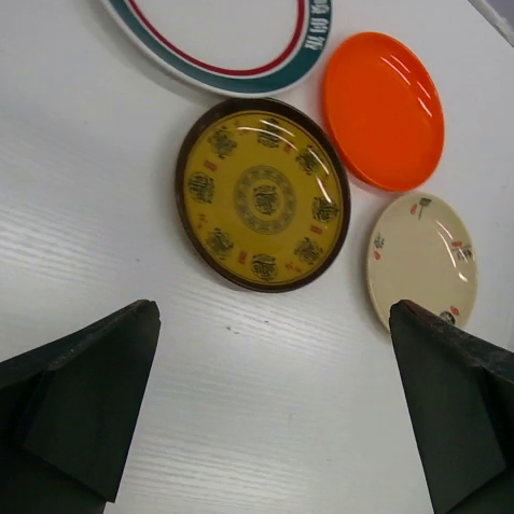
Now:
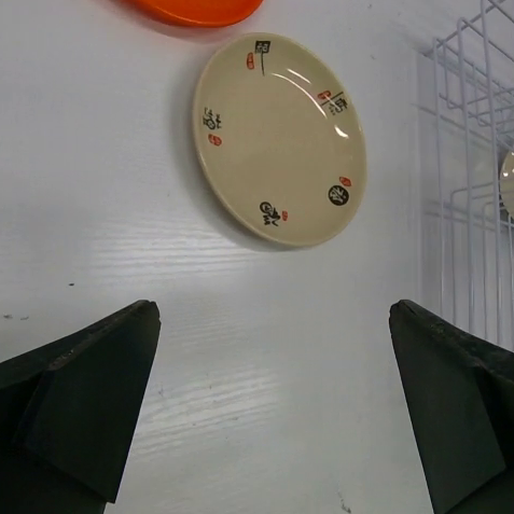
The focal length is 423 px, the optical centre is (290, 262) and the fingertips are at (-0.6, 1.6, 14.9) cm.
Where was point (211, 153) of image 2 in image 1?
[373, 262]
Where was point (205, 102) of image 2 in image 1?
[379, 229]
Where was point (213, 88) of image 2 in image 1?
[386, 222]
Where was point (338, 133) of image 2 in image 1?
[460, 276]
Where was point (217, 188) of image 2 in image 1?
[371, 287]
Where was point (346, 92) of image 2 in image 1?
[473, 246]
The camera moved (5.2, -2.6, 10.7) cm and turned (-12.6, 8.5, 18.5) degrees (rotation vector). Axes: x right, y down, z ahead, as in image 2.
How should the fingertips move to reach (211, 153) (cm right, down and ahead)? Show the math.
Match in image 1: (373, 262)
Lens distortion: small
With the camera's turn undone = (373, 262) rotated by (12.6, -8.5, -18.5) degrees = (292, 153)
Parallax in x = 292 - 211 = 81 px
Pixels from centre = 292 - 290 = 2 px
Depth = (focal length × move right - pixels from centre × move ahead) / parallax = (423 × 5.2 - 2 × 10.7) / 81 = (2199.6 - 21.4) / 81 = 2178.2 / 81 = 26.9 cm
Right of the camera = (x - centre x) × depth / focal length = (211 - 290) × 26.9 / 423 = -5.0 cm
Down from the camera = (y - centre y) × depth / focal length = (153 - 262) × 26.9 / 423 = -6.9 cm
Offset = (right, down, depth) - fingertips = (-5.0, -6.9, 26.9) - (-0.6, 1.6, 14.9) = (-4.4, -8.5, 12.0) cm
Would the fingertips close on that exact spot? no
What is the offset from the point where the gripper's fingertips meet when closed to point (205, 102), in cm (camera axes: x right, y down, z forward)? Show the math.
Match in image 1: (379, 229)
Lens distortion: small
With the camera's turn undone = (379, 229) rotated by (12.6, -8.5, -18.5) degrees = (288, 117)
Parallax in x = 288 - 205 = 83 px
Pixels from centre = 288 - 290 = -2 px
Depth = (focal length × move right - pixels from centre × move ahead) / parallax = (423 × 5.2 - (-2) × 10.7) / 83 = (2199.6 - (-21.4)) / 83 = 2221 / 83 = 26.8 cm
Right of the camera = (x - centre x) × depth / focal length = (205 - 290) × 26.8 / 423 = -5.4 cm
Down from the camera = (y - centre y) × depth / focal length = (102 - 262) × 26.8 / 423 = -10.1 cm
Offset = (right, down, depth) - fingertips = (-5.4, -10.1, 26.8) - (-0.6, 1.6, 14.9) = (-4.8, -11.7, 11.9) cm
Would the fingertips close on that exact spot? no
